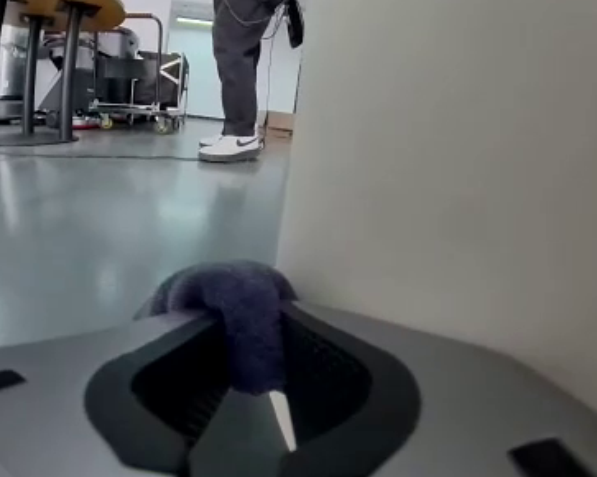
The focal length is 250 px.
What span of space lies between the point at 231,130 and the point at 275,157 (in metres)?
0.353

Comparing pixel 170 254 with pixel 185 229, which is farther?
pixel 185 229

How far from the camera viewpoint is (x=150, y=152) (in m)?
0.922

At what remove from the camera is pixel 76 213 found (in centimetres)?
35.7

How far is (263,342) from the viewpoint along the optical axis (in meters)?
0.108

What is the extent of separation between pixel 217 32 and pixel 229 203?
88.0cm

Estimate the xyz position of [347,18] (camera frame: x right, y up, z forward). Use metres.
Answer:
(0.028, 0.099, 0.087)

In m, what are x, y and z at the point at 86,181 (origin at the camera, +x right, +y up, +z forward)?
(-0.549, 0.123, 0.489)

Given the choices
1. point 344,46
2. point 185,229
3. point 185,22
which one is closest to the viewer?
point 344,46

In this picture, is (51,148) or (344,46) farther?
(51,148)

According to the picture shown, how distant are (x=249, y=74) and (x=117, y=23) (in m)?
0.938

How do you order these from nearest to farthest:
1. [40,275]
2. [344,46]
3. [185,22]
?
[344,46] < [40,275] < [185,22]

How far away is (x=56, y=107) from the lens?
105.6cm

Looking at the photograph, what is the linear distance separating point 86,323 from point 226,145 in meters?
0.910

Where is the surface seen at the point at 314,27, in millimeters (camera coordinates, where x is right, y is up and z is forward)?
(14, 116, 108)

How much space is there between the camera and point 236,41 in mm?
835

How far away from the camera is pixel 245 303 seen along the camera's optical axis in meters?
0.102

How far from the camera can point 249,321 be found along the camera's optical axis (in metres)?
0.104

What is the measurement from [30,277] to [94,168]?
559 millimetres

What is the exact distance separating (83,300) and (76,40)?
1379mm

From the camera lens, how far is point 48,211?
1.074 feet

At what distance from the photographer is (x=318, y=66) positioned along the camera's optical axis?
0.113m

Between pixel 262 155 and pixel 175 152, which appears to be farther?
pixel 262 155
